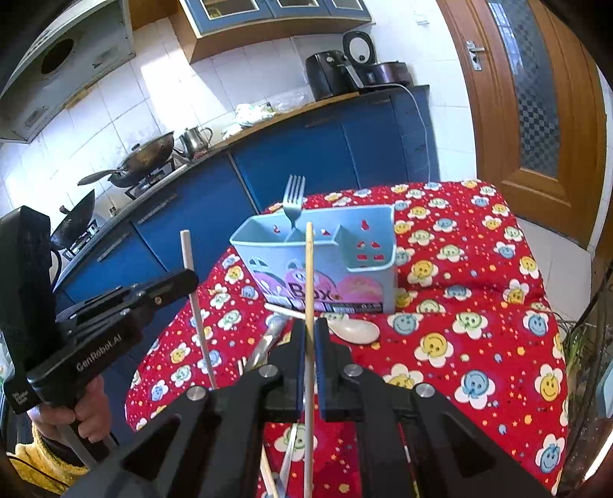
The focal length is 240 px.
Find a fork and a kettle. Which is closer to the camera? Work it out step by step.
Fork: pixel (294, 190), depth ~ 27.6 cm
Kettle: pixel (194, 142), depth ~ 89.6 cm
Compare the depths: 27.6 < 89.6
Answer: fork
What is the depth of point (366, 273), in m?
0.230
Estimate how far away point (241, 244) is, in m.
0.270
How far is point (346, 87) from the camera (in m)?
0.928
